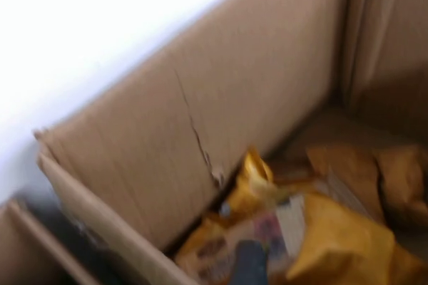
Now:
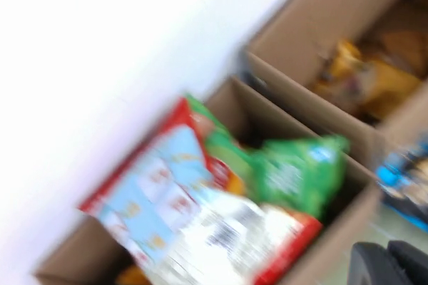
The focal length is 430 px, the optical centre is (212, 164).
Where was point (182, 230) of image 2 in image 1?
out of view
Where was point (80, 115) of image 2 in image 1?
out of view
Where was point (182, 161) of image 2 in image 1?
out of view
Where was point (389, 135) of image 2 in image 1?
out of view
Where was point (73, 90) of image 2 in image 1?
out of view
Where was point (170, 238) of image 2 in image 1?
out of view
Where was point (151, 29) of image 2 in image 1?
out of view
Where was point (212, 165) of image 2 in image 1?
out of view
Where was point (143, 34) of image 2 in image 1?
out of view
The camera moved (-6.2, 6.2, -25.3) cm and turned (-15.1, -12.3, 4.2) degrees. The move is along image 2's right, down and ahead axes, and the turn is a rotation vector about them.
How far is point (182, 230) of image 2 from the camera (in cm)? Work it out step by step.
In image 1: out of view, so can't triangulate
Depth by eye ≈ 37.5 cm
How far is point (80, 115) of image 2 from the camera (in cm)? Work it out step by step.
In image 1: out of view, so can't triangulate
Depth by eye ≈ 37.3 cm
